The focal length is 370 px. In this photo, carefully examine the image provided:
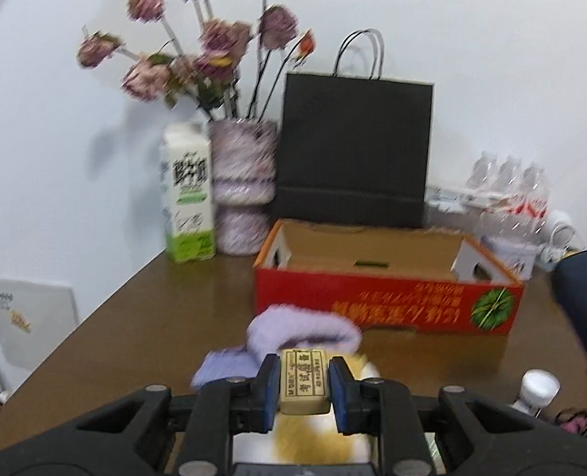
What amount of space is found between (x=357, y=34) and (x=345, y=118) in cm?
20.9

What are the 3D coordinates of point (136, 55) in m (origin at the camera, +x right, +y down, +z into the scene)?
(-0.343, -0.409, 0.679)

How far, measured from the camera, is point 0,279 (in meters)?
0.858

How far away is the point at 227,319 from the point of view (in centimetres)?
43.3

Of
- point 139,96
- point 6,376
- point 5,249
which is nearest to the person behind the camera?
point 139,96

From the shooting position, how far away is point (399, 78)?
658 millimetres

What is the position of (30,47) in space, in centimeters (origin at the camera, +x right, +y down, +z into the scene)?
(-69.0, -52.4, 67.6)

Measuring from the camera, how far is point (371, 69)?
0.659 metres

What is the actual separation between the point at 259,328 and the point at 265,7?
615 millimetres

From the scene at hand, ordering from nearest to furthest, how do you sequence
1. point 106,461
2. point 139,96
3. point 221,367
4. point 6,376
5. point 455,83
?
point 106,461 < point 221,367 < point 139,96 < point 455,83 < point 6,376

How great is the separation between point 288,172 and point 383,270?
0.232 meters

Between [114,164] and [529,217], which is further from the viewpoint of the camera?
[114,164]

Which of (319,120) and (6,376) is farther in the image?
(6,376)

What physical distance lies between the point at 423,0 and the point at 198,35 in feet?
1.530

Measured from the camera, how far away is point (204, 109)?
1.918 ft

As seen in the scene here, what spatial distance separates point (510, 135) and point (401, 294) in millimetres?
519

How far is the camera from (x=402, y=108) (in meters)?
0.566

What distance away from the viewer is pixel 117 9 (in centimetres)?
64.9

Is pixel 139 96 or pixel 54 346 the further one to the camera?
pixel 54 346

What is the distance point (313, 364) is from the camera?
12.7 centimetres

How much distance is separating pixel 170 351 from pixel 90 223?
589 mm

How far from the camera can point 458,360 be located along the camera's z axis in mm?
352

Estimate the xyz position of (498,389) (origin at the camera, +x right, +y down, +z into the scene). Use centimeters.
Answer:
(20.5, 14.7, 30.1)
